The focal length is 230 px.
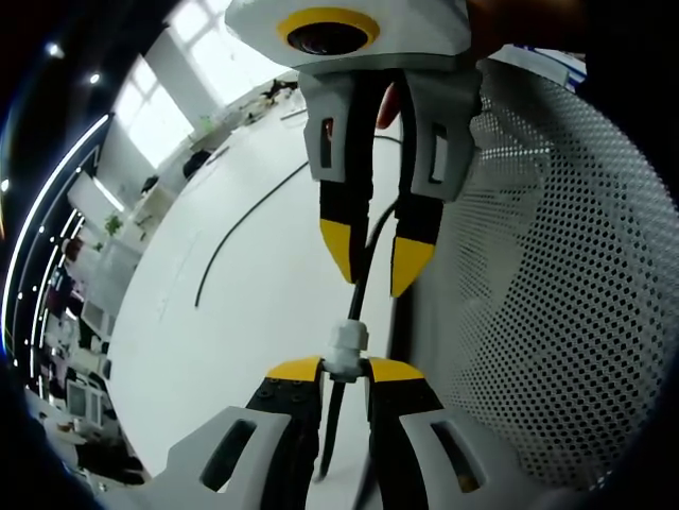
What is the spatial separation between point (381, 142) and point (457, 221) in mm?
286

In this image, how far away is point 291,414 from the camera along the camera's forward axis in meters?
0.06

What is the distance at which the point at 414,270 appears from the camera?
0.11 meters

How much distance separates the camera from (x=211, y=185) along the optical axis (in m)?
0.77

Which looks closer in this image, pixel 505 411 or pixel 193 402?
pixel 505 411

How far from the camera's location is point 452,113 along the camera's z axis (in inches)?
2.51

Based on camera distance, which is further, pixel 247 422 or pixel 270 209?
pixel 270 209

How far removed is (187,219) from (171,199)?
2891 mm

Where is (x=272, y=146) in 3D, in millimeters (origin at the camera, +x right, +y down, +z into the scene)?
(-256, -403, 721)

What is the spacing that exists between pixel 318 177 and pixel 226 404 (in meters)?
0.34

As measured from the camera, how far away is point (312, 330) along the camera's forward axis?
273mm

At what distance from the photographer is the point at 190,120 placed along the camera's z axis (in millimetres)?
2135

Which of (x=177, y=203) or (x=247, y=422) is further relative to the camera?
(x=177, y=203)

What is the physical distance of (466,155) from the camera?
7.0 cm

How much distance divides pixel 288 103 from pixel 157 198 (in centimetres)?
291.8

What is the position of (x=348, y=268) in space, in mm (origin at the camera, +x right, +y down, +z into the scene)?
(4, 7, 130)

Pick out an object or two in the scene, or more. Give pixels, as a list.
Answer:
- white cable gland (347, 346)
- black cable (358, 304)

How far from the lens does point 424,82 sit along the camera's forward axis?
6.2cm
